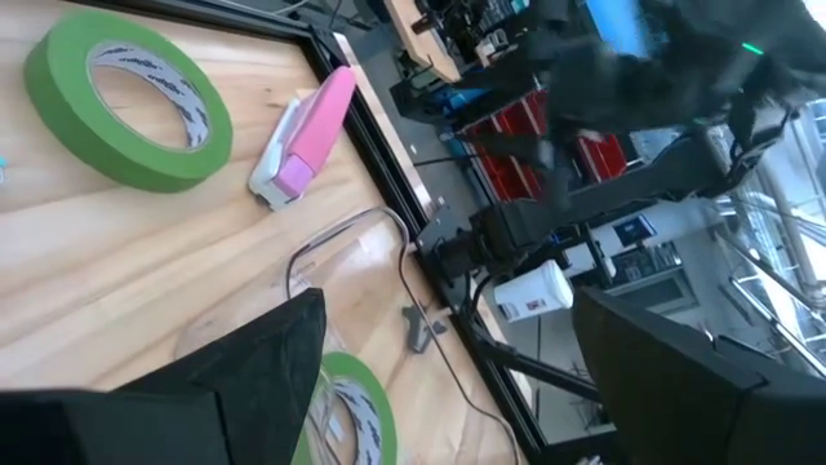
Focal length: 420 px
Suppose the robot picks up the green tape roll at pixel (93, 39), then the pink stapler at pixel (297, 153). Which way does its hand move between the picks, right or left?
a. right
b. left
a.
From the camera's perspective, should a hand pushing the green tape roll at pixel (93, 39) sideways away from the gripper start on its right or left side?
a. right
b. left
a.
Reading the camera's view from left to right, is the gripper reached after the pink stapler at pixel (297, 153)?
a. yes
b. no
a.
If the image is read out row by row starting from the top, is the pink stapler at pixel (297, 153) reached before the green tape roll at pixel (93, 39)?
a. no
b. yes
a.
